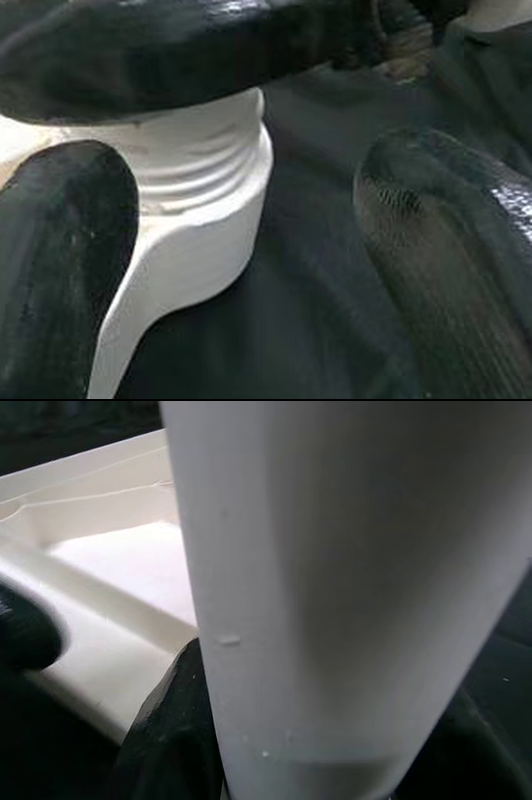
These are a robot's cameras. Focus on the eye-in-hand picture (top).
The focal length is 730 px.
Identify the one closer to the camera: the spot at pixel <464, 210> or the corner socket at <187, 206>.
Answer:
The spot at pixel <464, 210>
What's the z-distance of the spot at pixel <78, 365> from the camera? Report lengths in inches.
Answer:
Roughly 2.7 in
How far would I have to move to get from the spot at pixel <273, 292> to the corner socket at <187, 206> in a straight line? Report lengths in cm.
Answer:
Roughly 4.6 cm
